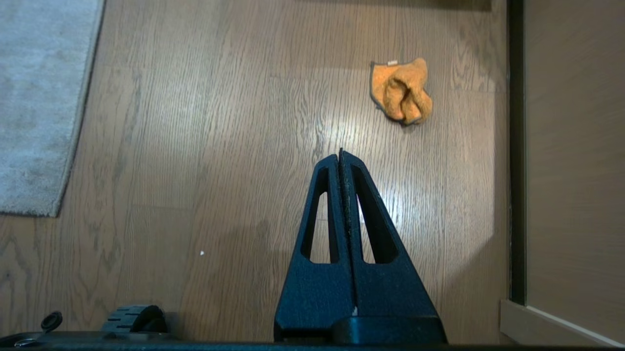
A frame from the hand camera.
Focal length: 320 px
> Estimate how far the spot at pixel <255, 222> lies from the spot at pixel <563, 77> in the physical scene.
around 58.9 cm
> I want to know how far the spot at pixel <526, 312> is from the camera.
around 50.8 cm
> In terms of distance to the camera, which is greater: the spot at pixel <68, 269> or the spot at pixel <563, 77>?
the spot at pixel <68, 269>
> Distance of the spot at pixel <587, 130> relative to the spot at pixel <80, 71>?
around 94.3 cm
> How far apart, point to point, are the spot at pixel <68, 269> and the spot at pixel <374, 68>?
around 74.9 cm
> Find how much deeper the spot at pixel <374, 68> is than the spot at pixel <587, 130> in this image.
around 21.9 cm
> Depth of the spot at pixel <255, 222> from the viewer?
around 62.1 cm
